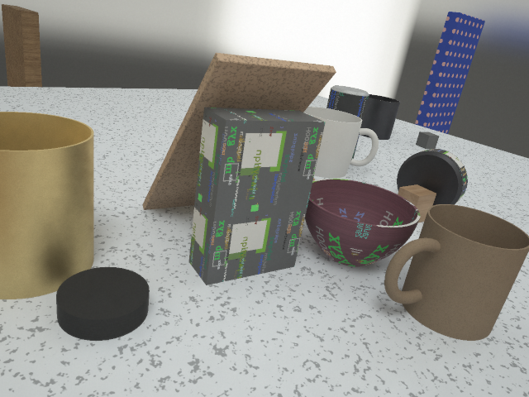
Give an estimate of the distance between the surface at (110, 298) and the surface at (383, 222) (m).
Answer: 0.286 meters.
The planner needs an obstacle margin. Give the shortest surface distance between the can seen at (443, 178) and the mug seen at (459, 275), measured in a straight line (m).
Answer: 0.173 meters.
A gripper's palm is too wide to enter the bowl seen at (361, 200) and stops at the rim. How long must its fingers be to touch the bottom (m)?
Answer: 0.058 meters.
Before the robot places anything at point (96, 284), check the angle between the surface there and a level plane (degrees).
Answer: 0°.
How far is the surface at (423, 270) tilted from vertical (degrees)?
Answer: 0°.
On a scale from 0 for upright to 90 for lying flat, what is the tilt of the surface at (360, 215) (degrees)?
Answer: 30°.
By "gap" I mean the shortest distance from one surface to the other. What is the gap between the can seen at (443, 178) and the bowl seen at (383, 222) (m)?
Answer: 0.132 meters.
